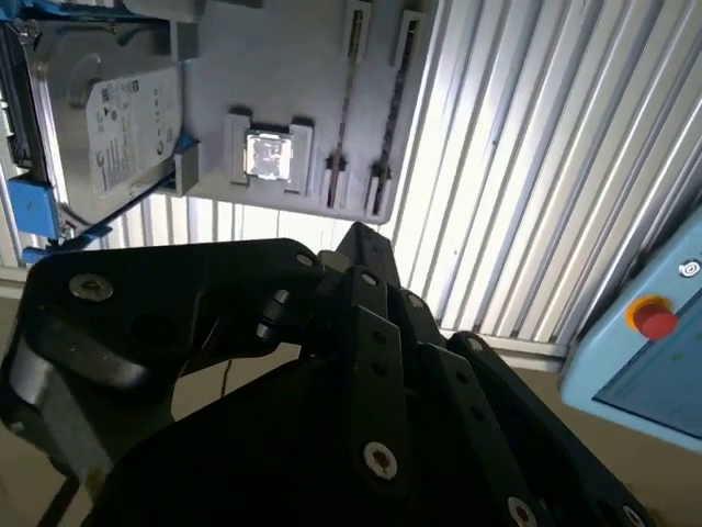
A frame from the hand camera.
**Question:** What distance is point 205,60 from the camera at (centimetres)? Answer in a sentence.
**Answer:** Point 205,60 is at a depth of 31 centimetres.

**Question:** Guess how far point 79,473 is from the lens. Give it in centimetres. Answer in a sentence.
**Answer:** The z-distance from the camera to point 79,473 is 6 centimetres.

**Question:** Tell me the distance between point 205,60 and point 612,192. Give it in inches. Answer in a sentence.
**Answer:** The straight-line distance between point 205,60 and point 612,192 is 13 inches.

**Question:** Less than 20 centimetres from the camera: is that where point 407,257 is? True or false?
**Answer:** false

